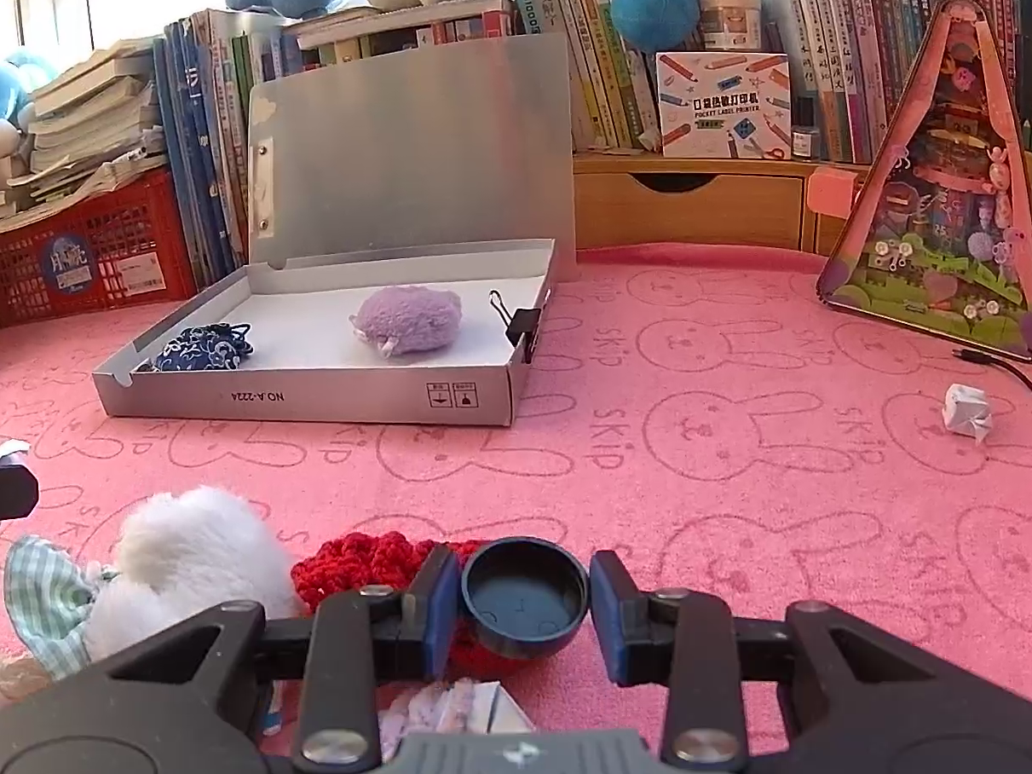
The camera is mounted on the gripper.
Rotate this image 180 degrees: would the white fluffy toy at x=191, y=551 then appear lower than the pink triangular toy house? no
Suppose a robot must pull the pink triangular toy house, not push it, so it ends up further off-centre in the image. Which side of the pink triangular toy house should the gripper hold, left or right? right
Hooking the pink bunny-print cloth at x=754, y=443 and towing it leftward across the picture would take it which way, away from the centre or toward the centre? toward the centre
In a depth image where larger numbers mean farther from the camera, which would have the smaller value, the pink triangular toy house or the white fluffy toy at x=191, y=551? the white fluffy toy
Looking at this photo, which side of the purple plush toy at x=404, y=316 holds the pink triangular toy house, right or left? right
